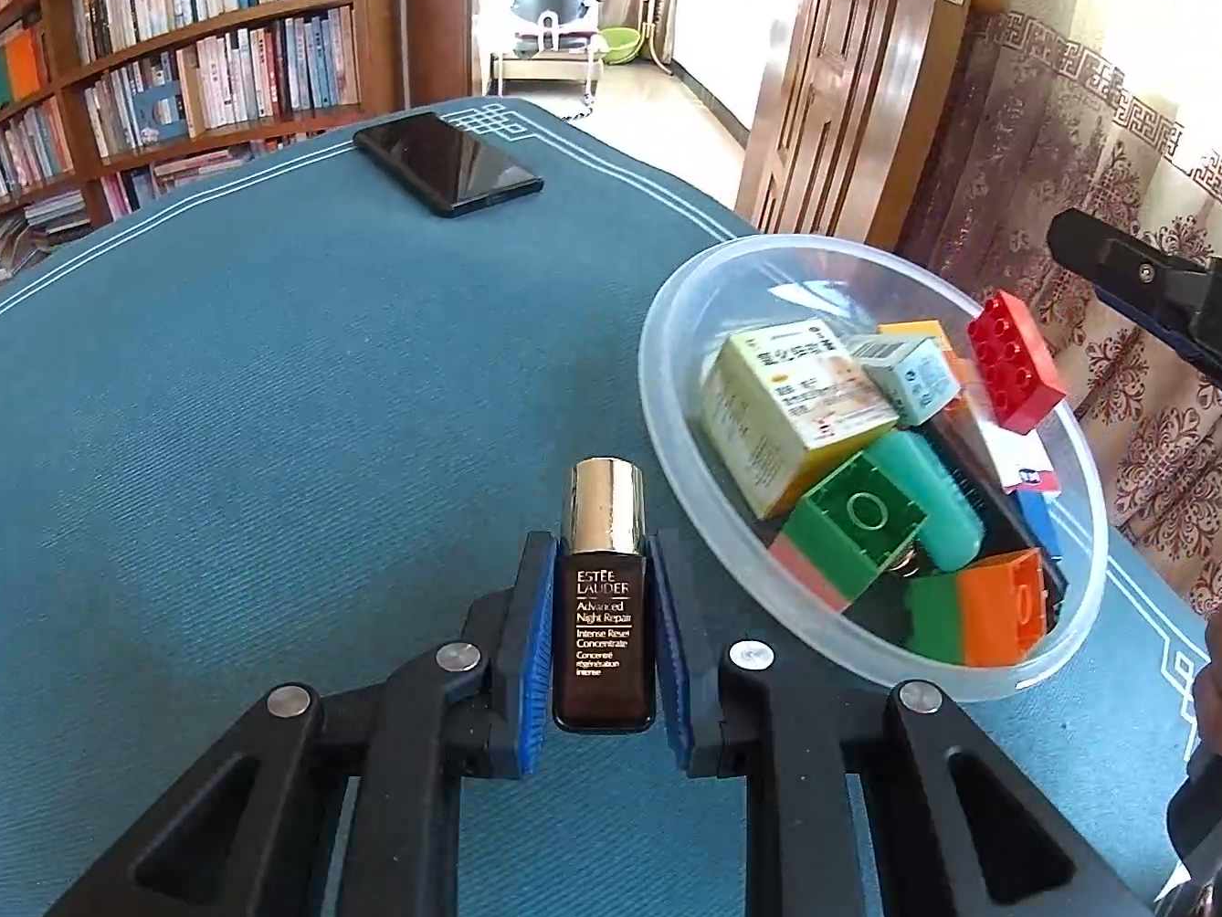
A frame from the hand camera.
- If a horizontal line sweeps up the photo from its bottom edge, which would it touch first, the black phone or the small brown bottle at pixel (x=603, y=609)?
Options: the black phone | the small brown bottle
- the small brown bottle
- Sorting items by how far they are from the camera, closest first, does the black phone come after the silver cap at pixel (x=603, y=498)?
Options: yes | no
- yes
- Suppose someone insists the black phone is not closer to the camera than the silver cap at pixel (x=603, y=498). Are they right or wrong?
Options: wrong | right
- right
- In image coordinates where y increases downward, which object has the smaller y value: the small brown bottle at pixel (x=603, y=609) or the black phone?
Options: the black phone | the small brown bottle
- the black phone
